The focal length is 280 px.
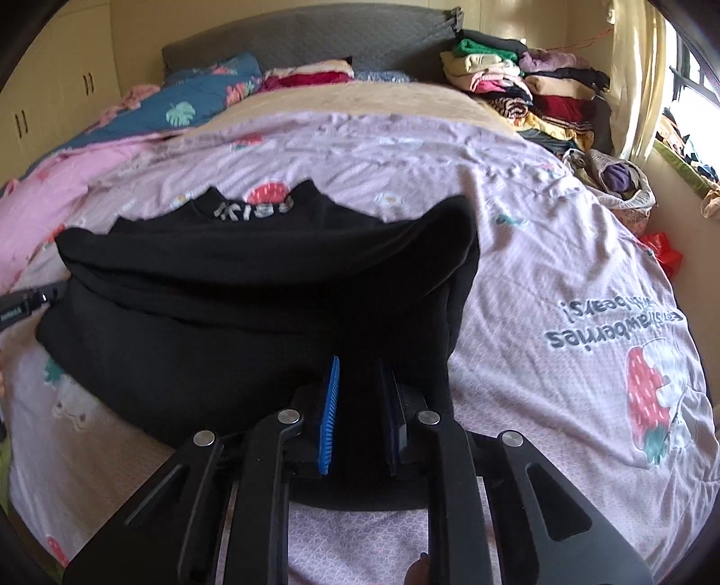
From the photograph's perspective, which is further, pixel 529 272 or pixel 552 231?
pixel 552 231

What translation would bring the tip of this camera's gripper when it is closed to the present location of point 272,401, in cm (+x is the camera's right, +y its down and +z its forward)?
(-4.7, 2.0, 0.6)

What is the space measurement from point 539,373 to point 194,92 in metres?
1.22

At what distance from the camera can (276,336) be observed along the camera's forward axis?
15.4 centimetres

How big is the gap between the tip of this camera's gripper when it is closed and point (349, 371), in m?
0.008

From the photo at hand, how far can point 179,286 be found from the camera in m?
0.17

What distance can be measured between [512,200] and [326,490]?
1.216 ft

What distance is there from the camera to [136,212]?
0.32m

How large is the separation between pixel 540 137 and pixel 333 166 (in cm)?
138.4

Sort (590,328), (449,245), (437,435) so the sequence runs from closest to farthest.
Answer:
(437,435)
(449,245)
(590,328)

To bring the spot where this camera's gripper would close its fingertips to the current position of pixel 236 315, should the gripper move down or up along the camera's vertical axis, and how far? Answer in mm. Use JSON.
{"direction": "up", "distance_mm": 24}

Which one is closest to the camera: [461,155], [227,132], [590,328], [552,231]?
[590,328]

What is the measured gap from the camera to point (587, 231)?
0.27 m

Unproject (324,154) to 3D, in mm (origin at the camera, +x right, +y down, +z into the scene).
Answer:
(-53, -222, 394)

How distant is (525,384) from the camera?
148 millimetres

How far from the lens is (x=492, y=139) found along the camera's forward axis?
45.4cm

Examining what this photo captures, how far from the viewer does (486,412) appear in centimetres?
13.9

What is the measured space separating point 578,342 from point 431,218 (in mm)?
175

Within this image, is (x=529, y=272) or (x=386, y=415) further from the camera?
(x=529, y=272)

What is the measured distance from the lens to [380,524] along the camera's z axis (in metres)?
0.10

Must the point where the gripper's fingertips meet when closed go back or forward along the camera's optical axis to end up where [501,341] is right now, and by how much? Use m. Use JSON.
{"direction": "forward", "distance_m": 0.046}

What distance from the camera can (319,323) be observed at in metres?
0.15

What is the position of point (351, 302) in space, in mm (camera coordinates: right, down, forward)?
(-3, 3, 143)

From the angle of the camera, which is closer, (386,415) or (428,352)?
(386,415)

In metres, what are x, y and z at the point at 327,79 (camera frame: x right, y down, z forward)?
(-0.163, -1.175, 1.161)

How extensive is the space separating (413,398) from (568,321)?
185mm

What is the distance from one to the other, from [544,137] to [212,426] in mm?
1685
